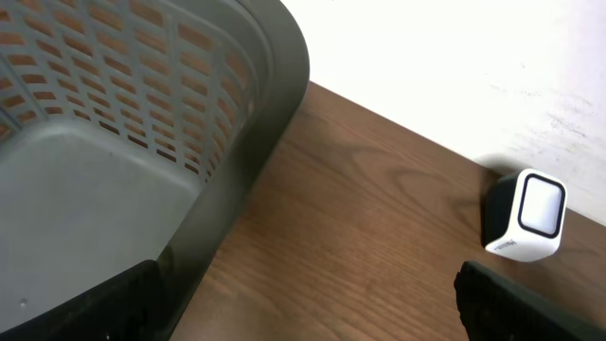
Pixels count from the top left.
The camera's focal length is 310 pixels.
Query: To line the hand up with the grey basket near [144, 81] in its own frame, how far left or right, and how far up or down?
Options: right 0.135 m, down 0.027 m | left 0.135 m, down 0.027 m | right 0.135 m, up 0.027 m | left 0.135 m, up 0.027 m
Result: left 0.135 m, up 0.027 m
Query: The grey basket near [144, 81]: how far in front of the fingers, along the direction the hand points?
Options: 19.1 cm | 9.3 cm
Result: 19.1 cm
